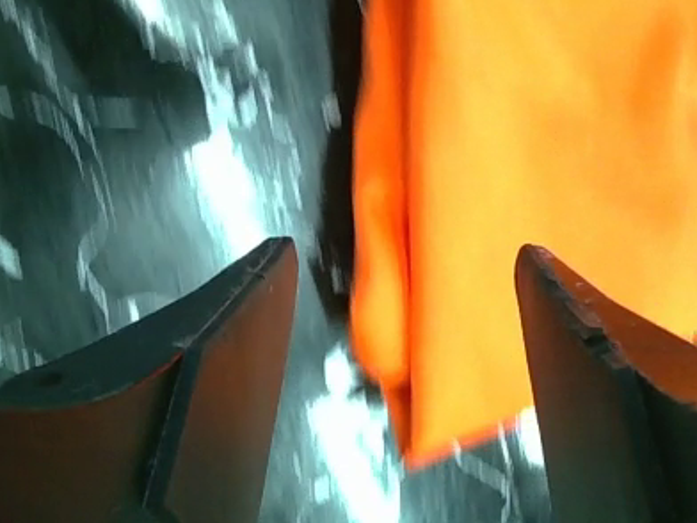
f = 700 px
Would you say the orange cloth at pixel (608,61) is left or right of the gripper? right
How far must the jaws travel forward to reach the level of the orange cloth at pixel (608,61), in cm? 9.9
